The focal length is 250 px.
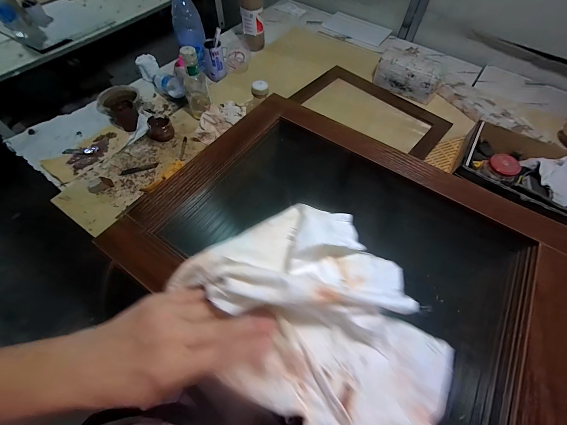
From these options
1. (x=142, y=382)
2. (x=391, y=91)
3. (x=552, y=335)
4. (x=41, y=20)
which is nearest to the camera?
(x=142, y=382)

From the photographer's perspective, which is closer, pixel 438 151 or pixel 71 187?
pixel 71 187

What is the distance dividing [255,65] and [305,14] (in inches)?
19.43

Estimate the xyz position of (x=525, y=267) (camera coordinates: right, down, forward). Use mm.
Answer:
(289, 66, 304)

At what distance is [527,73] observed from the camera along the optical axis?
3.290 ft

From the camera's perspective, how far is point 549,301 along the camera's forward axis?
267 mm

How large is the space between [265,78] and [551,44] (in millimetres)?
1045

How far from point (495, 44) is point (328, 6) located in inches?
28.91

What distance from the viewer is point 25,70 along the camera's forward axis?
0.951 m

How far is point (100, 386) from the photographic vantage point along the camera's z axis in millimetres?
188

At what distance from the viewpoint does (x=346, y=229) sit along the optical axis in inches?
11.71

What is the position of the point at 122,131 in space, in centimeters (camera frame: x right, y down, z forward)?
(-50.4, -25.4, 79.7)

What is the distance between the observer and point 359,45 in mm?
1126

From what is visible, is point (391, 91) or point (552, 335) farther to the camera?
point (391, 91)

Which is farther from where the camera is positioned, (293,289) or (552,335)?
(552,335)

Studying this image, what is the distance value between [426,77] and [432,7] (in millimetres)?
463

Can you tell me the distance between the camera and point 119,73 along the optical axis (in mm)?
1548

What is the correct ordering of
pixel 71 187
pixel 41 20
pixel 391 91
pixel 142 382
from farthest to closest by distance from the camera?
pixel 41 20 → pixel 391 91 → pixel 71 187 → pixel 142 382

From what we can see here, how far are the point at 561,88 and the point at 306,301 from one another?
1414 mm

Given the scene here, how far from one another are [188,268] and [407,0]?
1.372m

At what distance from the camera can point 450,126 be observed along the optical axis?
85.2cm

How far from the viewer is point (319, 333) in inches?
9.67

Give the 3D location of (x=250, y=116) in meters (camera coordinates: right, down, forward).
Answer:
(-0.052, -0.151, 0.400)
